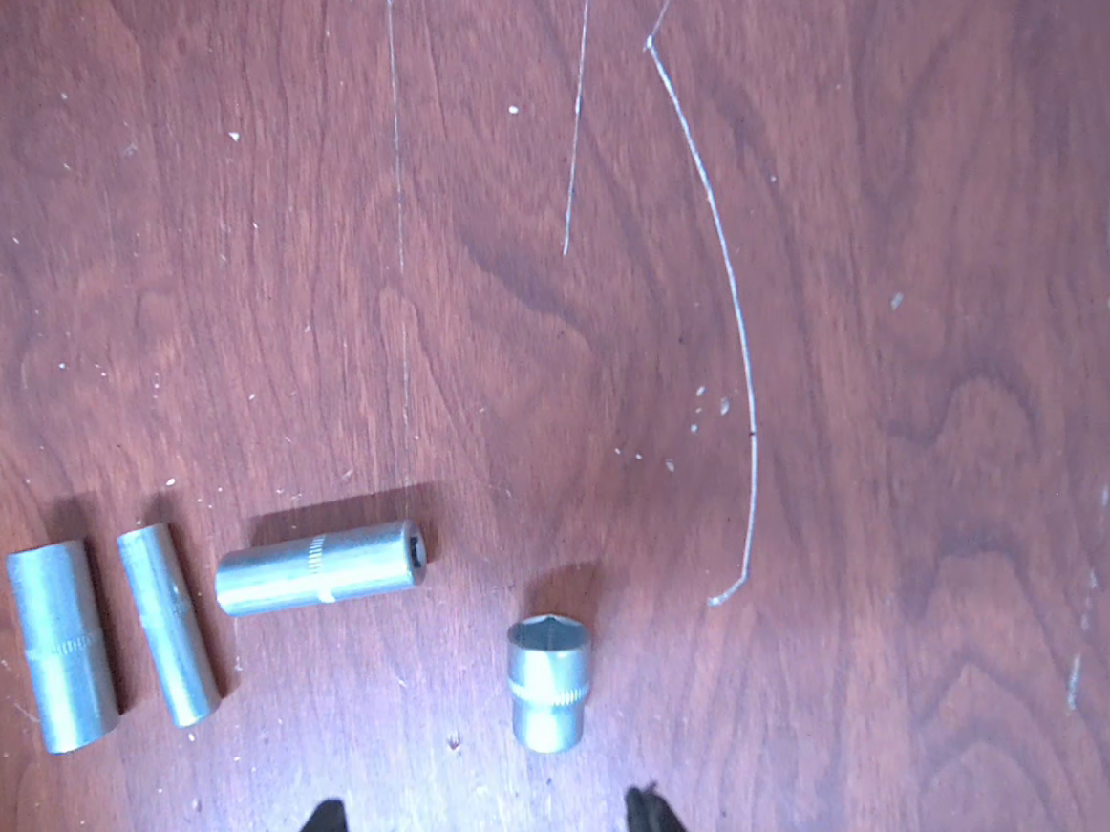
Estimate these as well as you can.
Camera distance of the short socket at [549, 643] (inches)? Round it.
5 in
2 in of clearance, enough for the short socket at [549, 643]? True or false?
True
